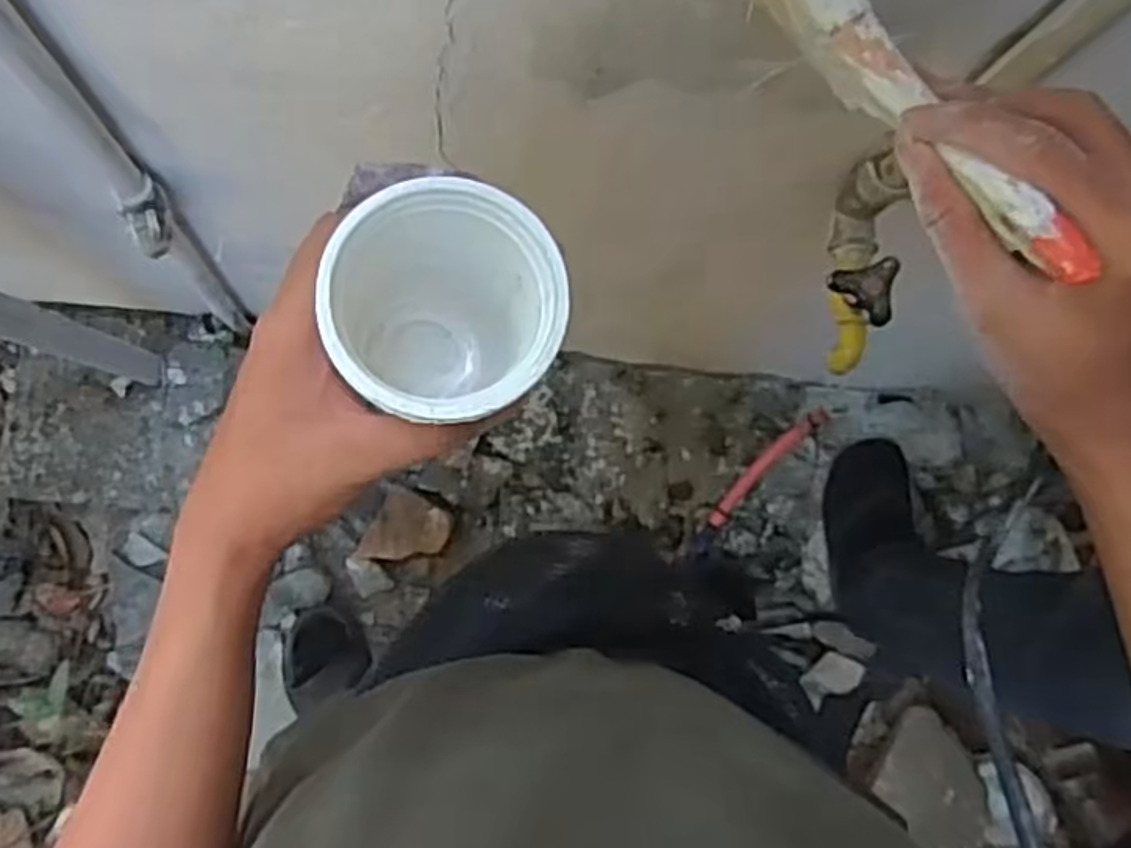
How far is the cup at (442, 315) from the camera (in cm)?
42.9
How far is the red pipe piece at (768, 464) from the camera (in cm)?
135.6
